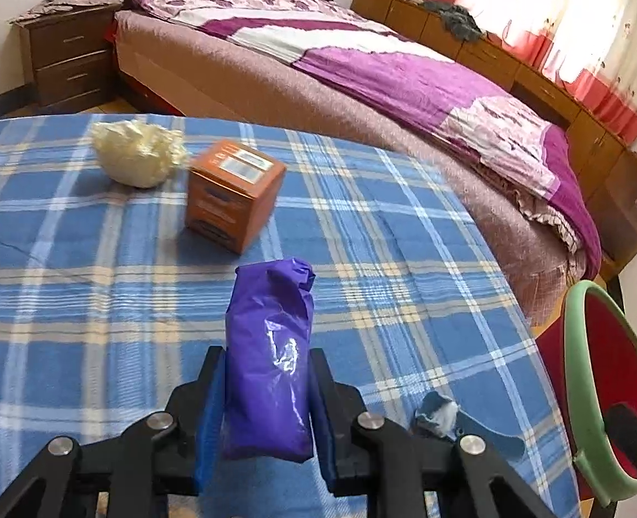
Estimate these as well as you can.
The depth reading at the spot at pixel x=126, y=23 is 1006 mm.
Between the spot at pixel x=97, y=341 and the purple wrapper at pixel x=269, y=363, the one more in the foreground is the purple wrapper at pixel x=269, y=363.
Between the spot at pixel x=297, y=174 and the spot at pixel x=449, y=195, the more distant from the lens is the spot at pixel x=449, y=195.
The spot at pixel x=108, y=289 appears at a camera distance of 161 mm.
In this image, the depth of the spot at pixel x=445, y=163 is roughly 673 mm.
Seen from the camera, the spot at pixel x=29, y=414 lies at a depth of 102 mm.
